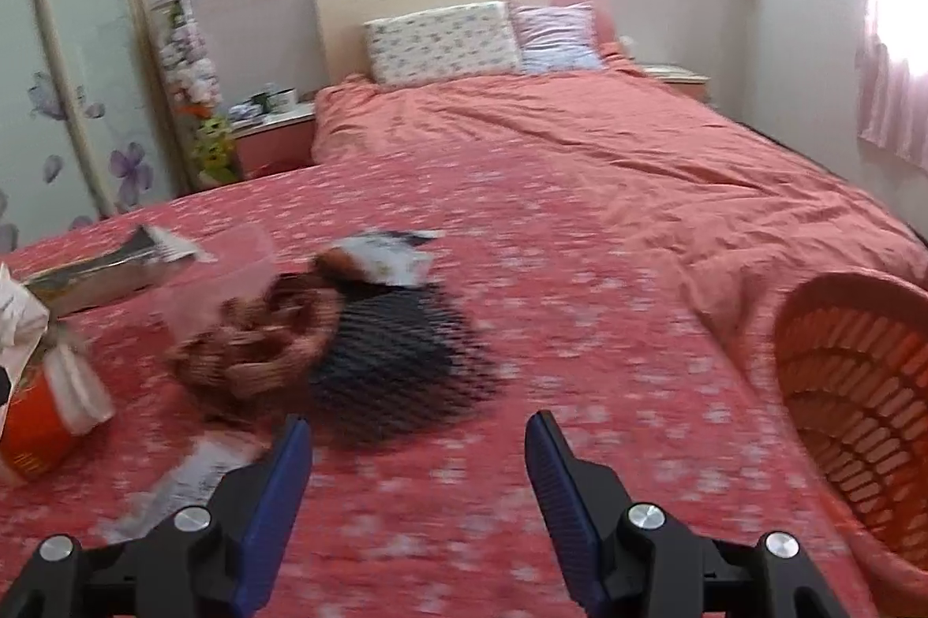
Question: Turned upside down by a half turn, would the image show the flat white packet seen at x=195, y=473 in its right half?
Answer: yes

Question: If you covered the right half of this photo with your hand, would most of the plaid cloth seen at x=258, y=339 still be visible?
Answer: yes

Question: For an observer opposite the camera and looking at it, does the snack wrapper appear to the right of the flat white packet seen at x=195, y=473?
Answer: no

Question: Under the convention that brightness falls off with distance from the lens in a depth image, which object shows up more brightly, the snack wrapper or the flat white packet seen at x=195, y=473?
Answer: the flat white packet

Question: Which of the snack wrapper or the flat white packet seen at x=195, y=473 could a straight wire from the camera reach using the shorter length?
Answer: the flat white packet

